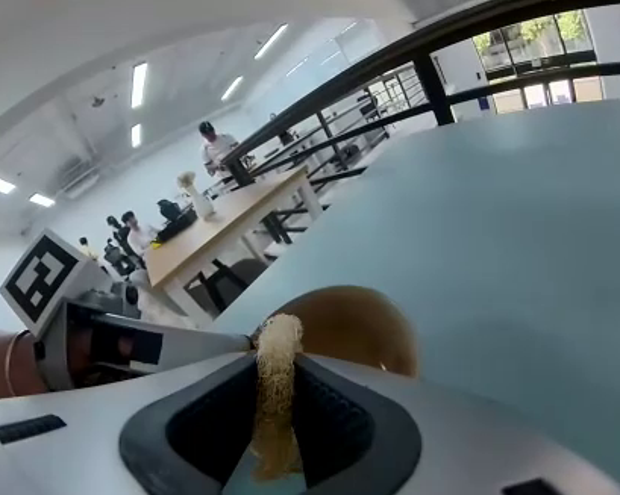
From the lens, the sponge @ (275, 380) is about 0.09 m away.
Measured from the camera, the surface at (460, 280) is 0.19 m away.
The distance between the lens and the surface at (363, 177) is 0.48 m.
From the viewpoint of this photo, the surface at (306, 253) is 0.34 m away.
Of the surface at (188, 136) and the surface at (273, 280), the one farther from the camera is the surface at (188, 136).
Between the surface at (484, 168) and the surface at (84, 90), the one that lies farther from the camera is the surface at (84, 90).
